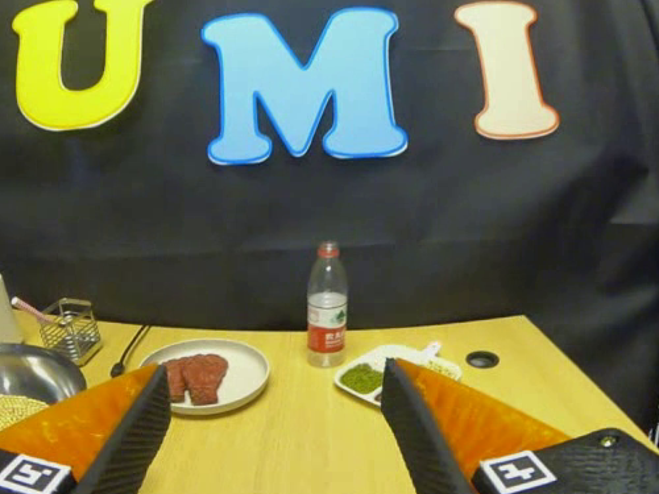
(1) How far does the camera sit from the point at <127, 247>?
Solution: ~71.4cm
(2) i need the depth for the point at <568, 393>
Solution: ~51.6cm
(3) Estimate how far from the lens the point at <12, 149> is.
Solution: ~64.2cm
(4) Range to the point at <266, 36>?
Solution: ~64.0cm
(5) Could you estimate how far the point at <305, 333> is from the camera?
Solution: ~75.5cm
(6) How far back from the lens is the point at <0, 84>?
Solution: ~60.3cm
